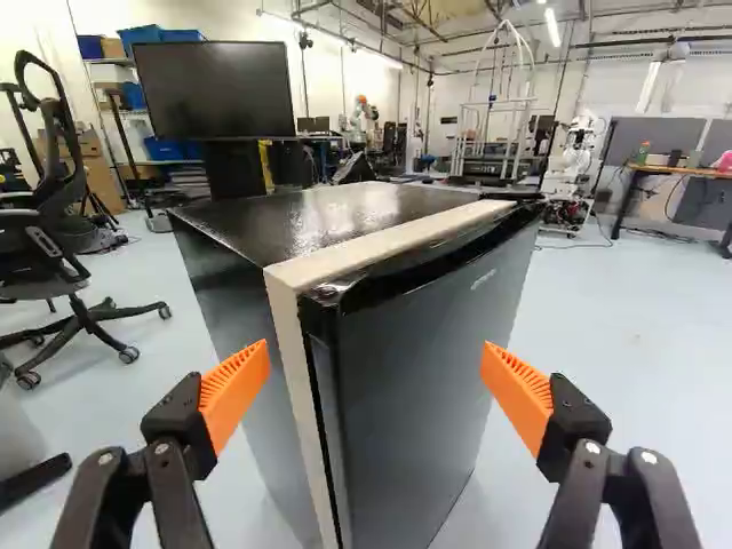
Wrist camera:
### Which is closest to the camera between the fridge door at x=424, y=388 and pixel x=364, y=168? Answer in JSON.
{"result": "fridge door at x=424, y=388"}

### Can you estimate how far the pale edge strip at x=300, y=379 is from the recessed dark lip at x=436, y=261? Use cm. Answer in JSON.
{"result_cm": 16.7}

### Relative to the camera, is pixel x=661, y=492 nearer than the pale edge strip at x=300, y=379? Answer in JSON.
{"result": true}

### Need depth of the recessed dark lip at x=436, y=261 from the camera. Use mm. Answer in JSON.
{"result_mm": 264}

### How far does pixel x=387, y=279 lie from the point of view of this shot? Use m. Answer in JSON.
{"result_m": 0.220}

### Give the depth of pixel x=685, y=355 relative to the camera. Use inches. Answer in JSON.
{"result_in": 51.6}

